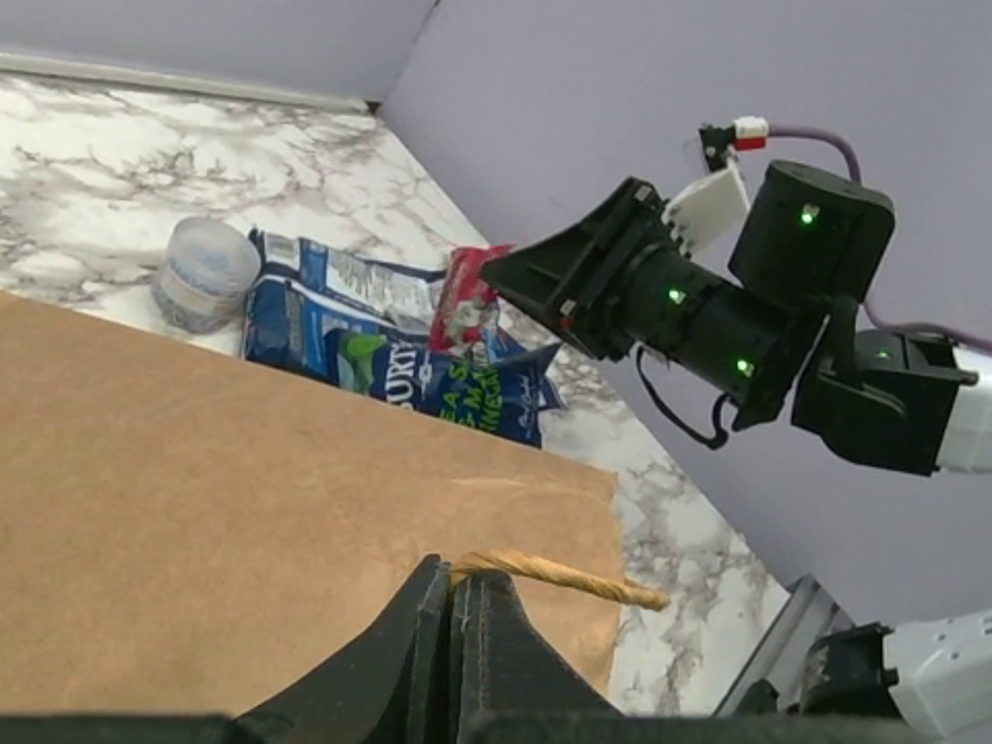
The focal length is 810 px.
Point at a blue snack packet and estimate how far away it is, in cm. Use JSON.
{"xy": [399, 373], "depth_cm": 54.0}
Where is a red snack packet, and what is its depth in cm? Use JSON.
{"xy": [463, 325], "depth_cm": 63.4}
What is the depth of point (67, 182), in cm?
56.8
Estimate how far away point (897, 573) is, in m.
0.804
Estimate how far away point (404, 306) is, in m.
0.672
